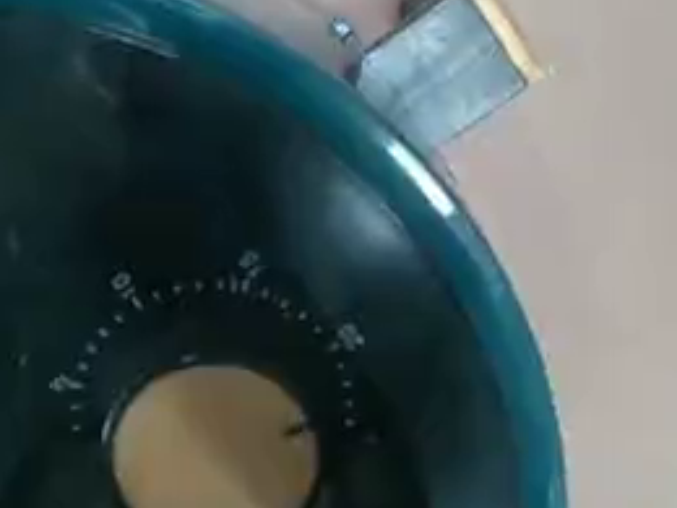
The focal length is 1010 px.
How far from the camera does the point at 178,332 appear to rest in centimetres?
15.8

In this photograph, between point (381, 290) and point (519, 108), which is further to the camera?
point (519, 108)

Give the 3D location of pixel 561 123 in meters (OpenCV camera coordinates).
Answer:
(0.095, -0.056, 0.432)

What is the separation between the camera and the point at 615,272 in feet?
1.483

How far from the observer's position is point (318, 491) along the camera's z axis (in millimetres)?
154

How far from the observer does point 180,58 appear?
156 mm

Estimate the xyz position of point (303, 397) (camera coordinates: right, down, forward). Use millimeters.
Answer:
(-5, 21, 155)

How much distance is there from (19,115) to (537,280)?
1.072 ft

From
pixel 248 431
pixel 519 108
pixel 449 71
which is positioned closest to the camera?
pixel 248 431

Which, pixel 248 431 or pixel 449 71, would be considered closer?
pixel 248 431

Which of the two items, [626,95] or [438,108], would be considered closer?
[438,108]

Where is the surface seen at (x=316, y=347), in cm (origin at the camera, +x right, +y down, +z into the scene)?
(-0.4, 1.5, 16.7)

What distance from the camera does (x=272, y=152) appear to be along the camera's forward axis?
16.0cm

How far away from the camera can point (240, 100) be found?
15.8 cm

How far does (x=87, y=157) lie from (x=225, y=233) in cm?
2.5

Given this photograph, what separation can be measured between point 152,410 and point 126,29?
5.8cm

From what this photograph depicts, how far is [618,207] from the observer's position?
44.4 centimetres

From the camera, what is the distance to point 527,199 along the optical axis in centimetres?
44.0

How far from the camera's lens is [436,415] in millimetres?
174

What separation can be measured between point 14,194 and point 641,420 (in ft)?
1.231

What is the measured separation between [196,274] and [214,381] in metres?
0.022

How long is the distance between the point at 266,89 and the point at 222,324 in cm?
3.8

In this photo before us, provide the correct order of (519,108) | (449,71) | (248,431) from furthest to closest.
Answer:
(519,108), (449,71), (248,431)
